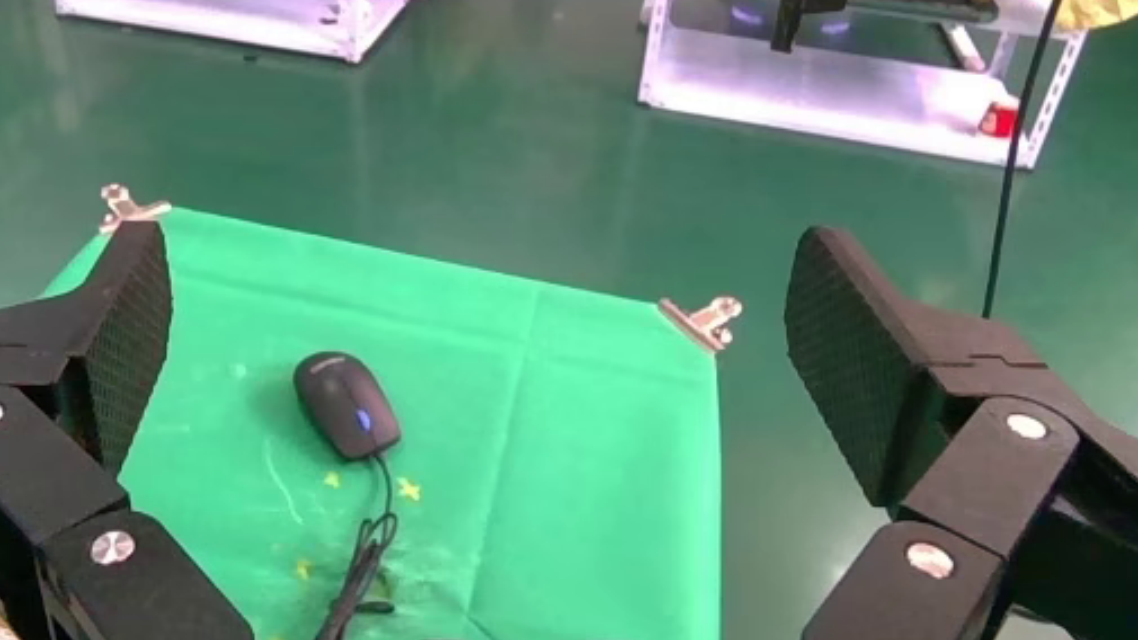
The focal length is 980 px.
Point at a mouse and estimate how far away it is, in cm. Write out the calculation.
Pixel: (348, 406)
Edge pixels: (317, 354), (374, 454)
Size in pixels = sqrt((374 - 317)^2 + (454 - 354)^2) = 115 px
Physical size: about 8.9 cm
Distance = focal length * physical size / size in pixels = 980 * 8.9 / 115 = 75.8 cm
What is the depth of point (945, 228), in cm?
224.2
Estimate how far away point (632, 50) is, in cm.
295.8
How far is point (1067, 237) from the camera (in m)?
2.167
